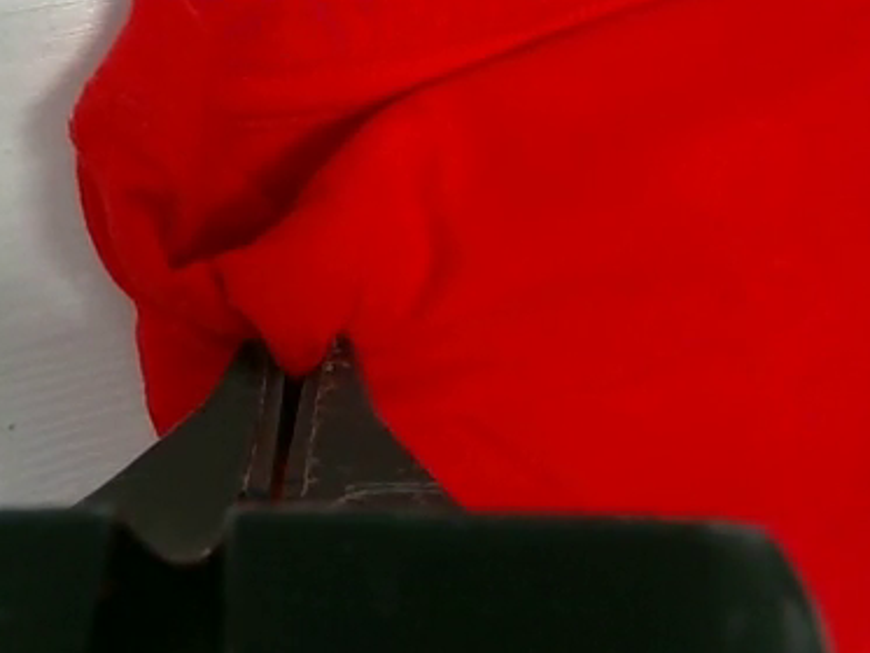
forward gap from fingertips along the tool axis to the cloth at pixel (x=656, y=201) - 41 millimeters
